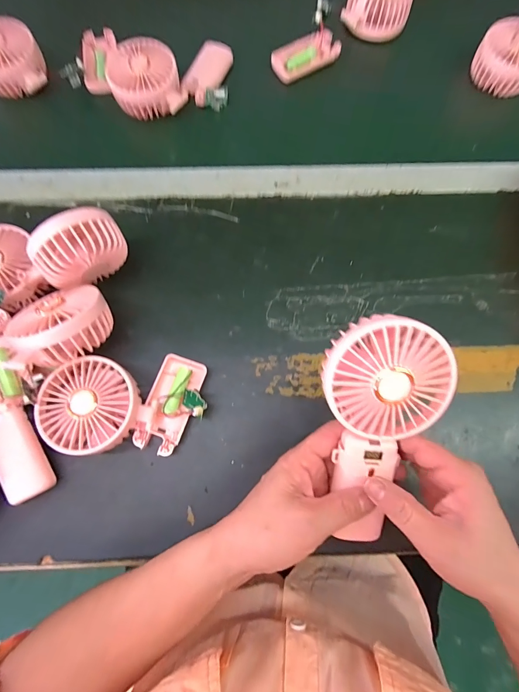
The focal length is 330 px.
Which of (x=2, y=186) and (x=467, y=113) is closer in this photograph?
(x=2, y=186)

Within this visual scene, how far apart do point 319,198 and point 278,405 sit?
0.257 m

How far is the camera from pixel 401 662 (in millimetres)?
235

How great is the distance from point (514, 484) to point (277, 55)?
583 millimetres

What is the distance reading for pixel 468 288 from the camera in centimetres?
38.4

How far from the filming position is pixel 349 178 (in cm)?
41.7

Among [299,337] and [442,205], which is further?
[442,205]

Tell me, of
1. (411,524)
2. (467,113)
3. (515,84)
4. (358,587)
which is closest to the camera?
(411,524)

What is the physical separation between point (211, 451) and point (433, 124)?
1.873 feet

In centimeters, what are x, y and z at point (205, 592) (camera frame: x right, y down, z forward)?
(-3.9, 17.7, 23.6)

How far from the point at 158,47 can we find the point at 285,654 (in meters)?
0.624

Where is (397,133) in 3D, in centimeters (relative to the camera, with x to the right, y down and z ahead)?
(21.4, -33.1, 52.7)

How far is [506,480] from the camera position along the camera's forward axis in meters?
0.330

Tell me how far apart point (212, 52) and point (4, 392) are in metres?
0.482

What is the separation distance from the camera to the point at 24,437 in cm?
30.6

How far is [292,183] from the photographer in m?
0.413

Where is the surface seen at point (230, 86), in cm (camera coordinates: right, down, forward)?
(-4.0, -35.4, 46.2)

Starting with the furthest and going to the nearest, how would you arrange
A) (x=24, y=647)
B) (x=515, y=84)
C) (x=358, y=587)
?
1. (x=515, y=84)
2. (x=358, y=587)
3. (x=24, y=647)

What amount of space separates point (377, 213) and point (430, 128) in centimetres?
23.4

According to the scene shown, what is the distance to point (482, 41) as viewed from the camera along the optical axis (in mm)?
439

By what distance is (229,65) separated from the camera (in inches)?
17.80

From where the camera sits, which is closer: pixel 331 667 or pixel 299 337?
pixel 331 667

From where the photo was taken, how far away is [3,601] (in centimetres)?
39.8
